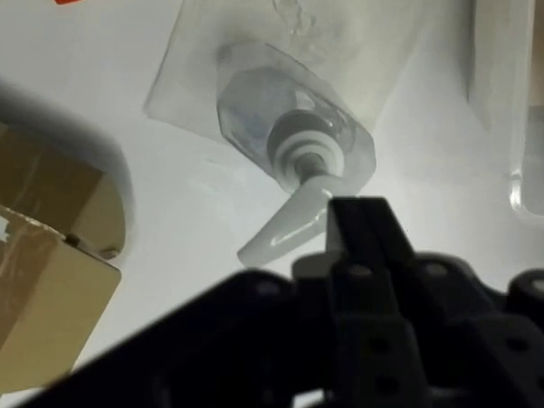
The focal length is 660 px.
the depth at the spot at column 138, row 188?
39.0 cm.
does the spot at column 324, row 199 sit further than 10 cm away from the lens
Yep.
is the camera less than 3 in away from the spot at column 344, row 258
Nope.
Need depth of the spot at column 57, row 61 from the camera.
35.7 cm.
